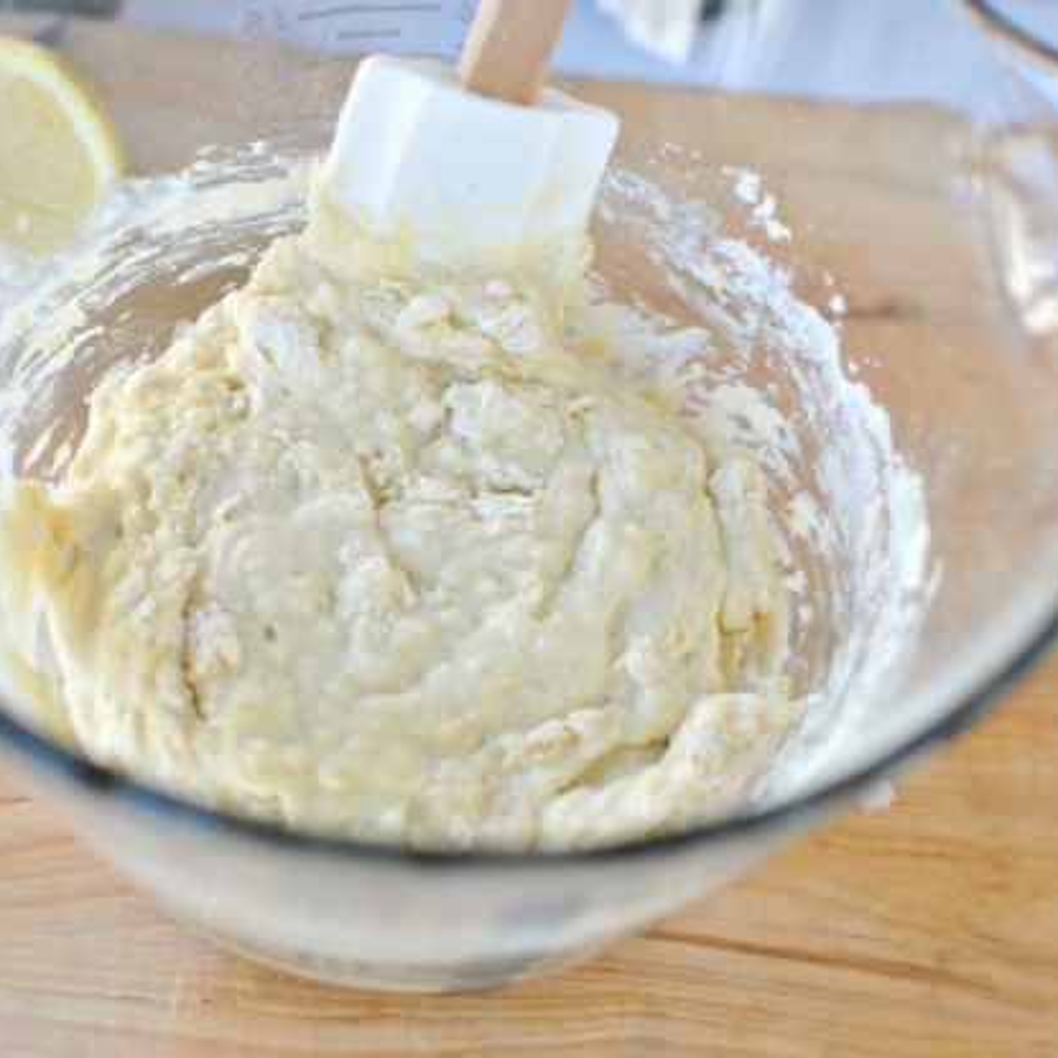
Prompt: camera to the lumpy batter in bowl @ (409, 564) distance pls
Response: 43.3 cm

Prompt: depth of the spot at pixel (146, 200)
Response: 48.7 cm

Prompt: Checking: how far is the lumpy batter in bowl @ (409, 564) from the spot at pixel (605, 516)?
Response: 3.9 cm

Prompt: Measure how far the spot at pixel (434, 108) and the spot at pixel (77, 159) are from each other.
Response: 7.4 cm

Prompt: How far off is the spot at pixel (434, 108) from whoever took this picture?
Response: 45.2 cm

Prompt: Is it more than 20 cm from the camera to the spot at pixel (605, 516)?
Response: Yes

